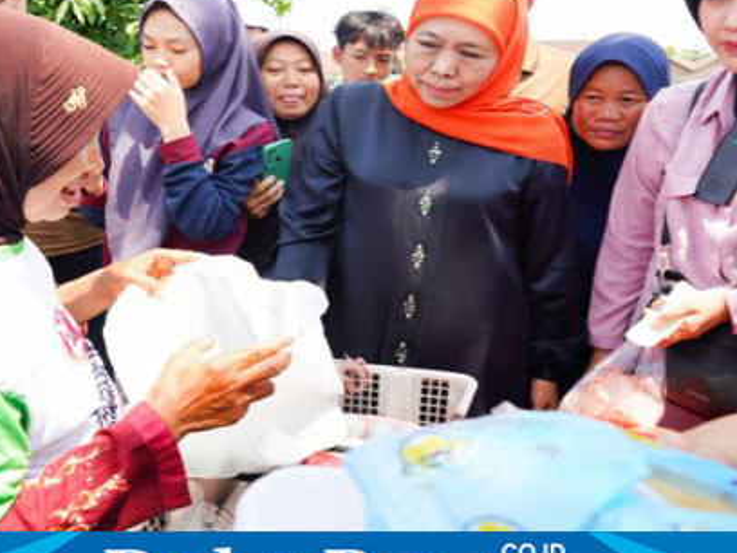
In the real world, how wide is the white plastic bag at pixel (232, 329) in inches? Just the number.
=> 11
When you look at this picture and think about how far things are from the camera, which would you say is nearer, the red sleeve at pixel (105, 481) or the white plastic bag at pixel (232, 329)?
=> red sleeve
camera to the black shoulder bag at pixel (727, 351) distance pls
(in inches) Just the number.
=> 45
